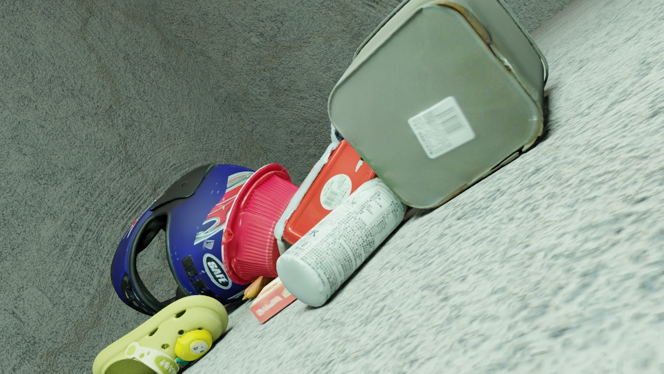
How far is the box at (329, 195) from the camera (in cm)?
69.6
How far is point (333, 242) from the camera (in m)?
0.439
